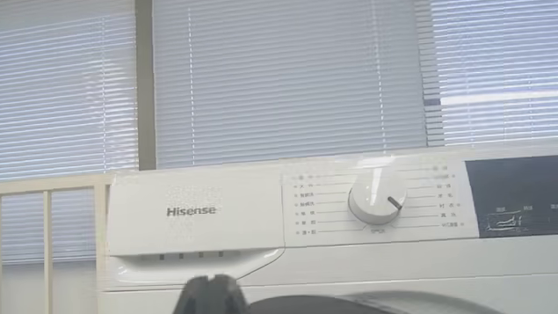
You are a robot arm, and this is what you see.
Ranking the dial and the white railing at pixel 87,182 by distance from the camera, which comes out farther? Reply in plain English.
The white railing, it's more distant.
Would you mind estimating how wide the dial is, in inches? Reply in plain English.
1.9 in, roughly.
